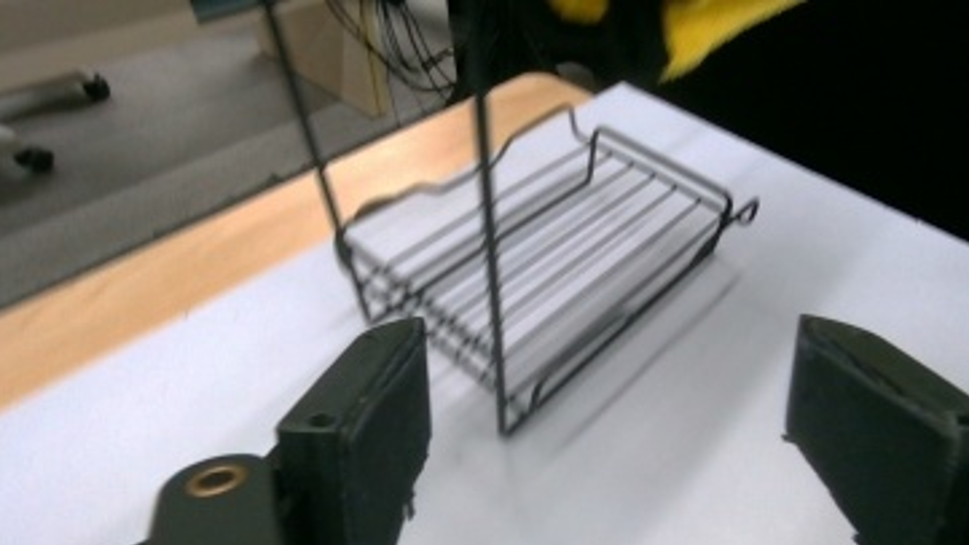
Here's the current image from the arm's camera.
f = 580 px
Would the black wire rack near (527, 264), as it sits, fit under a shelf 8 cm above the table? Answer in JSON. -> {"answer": false}
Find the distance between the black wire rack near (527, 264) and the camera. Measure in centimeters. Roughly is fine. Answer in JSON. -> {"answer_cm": 36}
